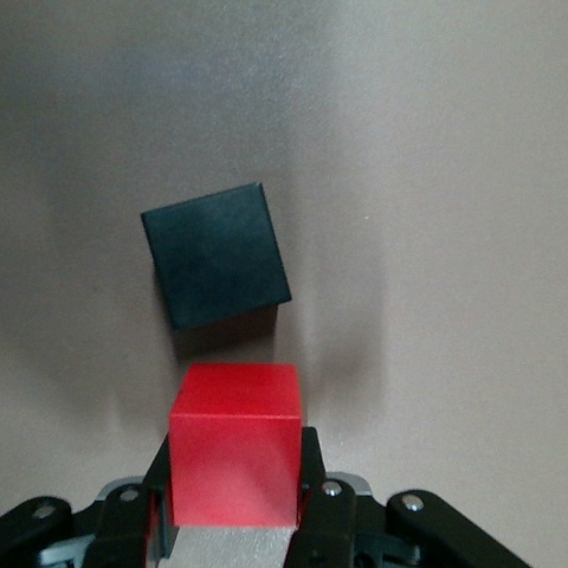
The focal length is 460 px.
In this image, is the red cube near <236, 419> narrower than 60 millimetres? Yes
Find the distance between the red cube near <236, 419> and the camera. The depth is 12.2 centimetres.
